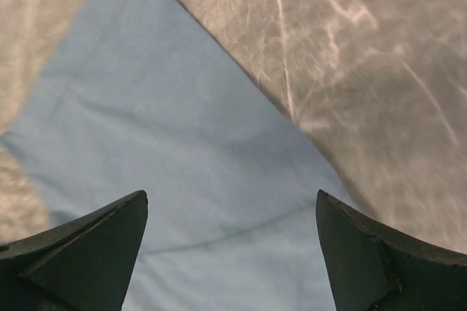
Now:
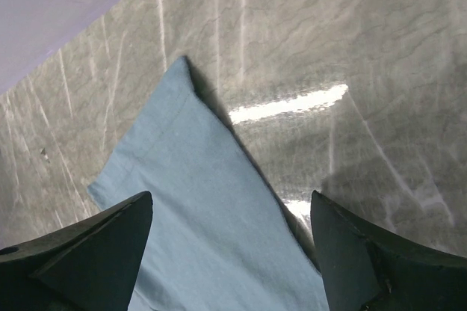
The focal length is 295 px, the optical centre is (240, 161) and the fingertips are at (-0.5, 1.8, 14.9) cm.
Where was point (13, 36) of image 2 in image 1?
out of view
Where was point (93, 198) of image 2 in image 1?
[6, 150]
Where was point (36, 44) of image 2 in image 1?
out of view
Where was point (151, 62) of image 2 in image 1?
out of view
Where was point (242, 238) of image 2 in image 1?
[207, 118]
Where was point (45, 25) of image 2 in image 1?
out of view
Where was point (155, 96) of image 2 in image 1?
out of view
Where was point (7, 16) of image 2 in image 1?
out of view
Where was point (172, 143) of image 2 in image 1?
[117, 42]
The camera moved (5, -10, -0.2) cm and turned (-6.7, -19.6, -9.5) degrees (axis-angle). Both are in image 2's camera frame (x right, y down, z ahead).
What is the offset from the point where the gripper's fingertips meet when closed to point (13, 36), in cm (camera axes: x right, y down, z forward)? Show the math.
Same point in image 1: out of view, so can't triangulate
Estimated depth ≈ 22.7 cm
Right of the camera ≈ -17.8 cm
Down from the camera ≈ -9.8 cm
From the fingertips = (right, down, depth) − fingertips = (-17.8, -9.8, 22.7) − (-0.5, 1.8, 14.9) = (-17.3, -11.6, 7.8) cm
Between the fingers? no
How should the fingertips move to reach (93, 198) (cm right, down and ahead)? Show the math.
Same point in image 1: (6, 150)
Lens distortion: small
Without the rotation = (6, 150) rotated by (6.7, 19.6, 9.5) degrees = (143, 95)
Parallax in y = 95 − 198 = -103 px
Pixels from centre = 95 − 161 = -66 px
Depth = (focal length × move down − pixels from centre × move ahead) / parallax = (295 × (-10) − (-66) × (-0.2)) / (-103) = (-2950 − 13.2) / (-103) = -2963.2 / (-103) = 28.8 cm
Right of the camera = (x − centre x) × depth / focal length = (93 − 240) × 28.8 / 295 = -14.4 cm
Down from the camera = (y − centre y) × depth / focal length = (198 − 161) × 28.8 / 295 = 3.6 cm
From the fingertips = (right, down, depth) − fingertips = (-14.4, 3.6, 28.8) − (-0.5, 1.8, 14.9) = (-13.9, 1.8, 13.9) cm
Between the fingers? no
